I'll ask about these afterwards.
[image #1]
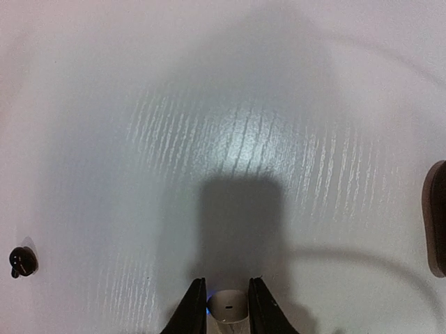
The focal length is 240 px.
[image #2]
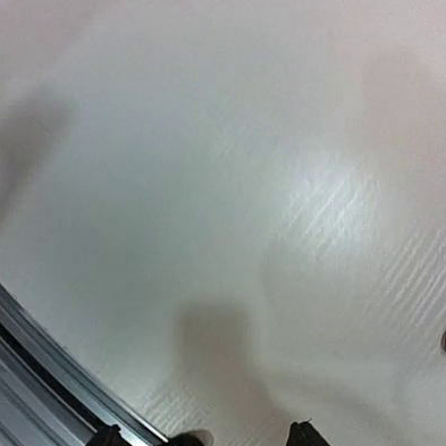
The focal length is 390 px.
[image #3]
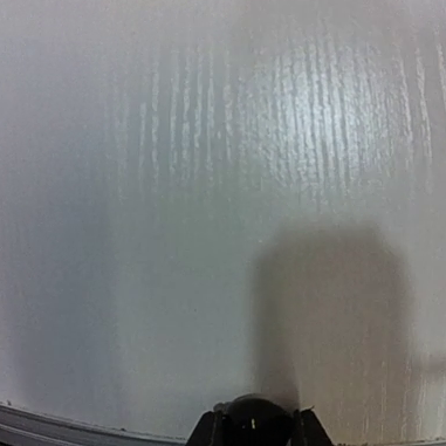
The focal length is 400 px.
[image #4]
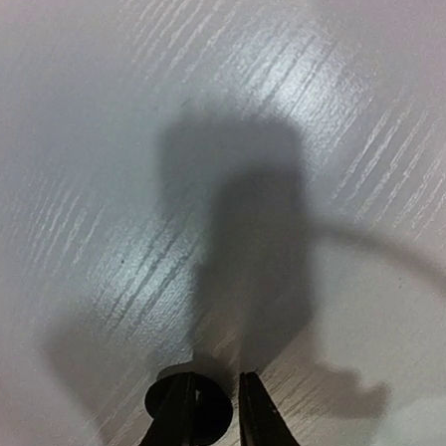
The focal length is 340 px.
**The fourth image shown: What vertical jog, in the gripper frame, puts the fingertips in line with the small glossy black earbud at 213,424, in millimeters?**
Shift 14 millimeters down to line up.

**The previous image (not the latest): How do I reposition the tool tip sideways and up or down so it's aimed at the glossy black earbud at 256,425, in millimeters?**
Jog 0 millimeters to the left and 8 millimeters up.

